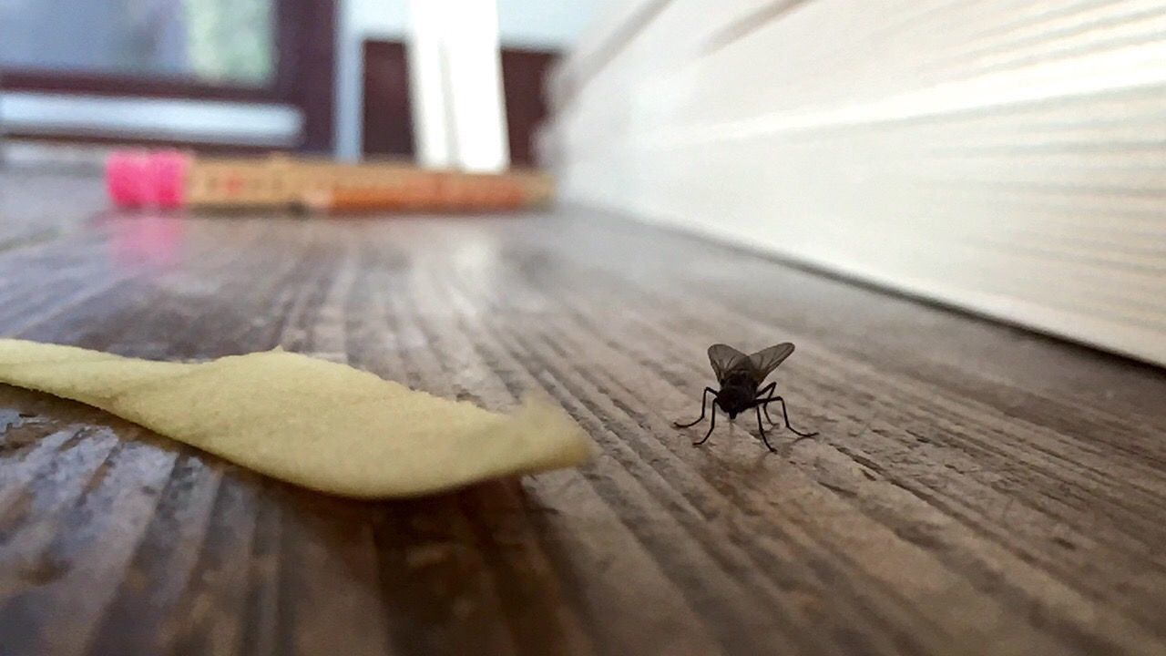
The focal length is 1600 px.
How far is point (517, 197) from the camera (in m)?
0.386
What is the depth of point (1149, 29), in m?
0.189
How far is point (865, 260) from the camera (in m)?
0.236
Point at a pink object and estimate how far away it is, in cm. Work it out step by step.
Location: (146, 179)
Opposite edges: (105, 179), (184, 178)
Span in the image = sqrt((184 - 105)^2 + (179 - 178)^2) = 79 px
Real span ≈ 1.6 cm
Depth = focal length * real span / span in the image = 1600 * 1.6 / 79 = 32.4 cm
